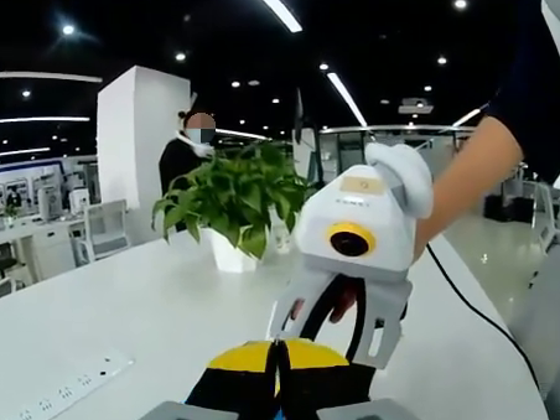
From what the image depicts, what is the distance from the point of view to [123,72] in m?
2.920

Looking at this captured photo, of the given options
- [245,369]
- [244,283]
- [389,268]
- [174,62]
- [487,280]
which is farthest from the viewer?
[174,62]

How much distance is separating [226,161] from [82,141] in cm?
601.2

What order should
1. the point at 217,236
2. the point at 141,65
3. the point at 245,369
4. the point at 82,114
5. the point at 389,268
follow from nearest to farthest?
the point at 245,369, the point at 389,268, the point at 217,236, the point at 141,65, the point at 82,114

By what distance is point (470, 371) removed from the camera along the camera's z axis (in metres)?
0.227

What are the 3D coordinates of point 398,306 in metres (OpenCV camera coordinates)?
(0.077, 0.062, 0.149)

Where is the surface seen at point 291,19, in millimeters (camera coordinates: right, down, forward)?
(125, -1887, 2080)

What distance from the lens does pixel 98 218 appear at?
2040 mm

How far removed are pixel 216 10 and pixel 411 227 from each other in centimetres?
316.1

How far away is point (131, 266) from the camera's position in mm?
727

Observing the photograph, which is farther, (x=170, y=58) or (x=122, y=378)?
(x=170, y=58)

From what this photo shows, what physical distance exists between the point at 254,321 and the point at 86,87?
446.9cm

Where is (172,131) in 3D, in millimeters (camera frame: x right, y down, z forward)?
(-1457, -1082, 3262)

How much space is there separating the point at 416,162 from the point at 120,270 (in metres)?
0.827

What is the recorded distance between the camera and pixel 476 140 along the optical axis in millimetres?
214

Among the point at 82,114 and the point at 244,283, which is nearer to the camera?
the point at 244,283

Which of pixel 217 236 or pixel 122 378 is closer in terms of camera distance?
pixel 122 378

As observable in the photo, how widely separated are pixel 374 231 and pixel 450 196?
139 millimetres

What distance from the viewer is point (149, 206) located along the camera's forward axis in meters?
2.933

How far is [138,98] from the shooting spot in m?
2.716

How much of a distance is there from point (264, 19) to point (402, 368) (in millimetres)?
3366

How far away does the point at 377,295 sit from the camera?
15.7 cm

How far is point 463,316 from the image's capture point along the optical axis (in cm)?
35.4
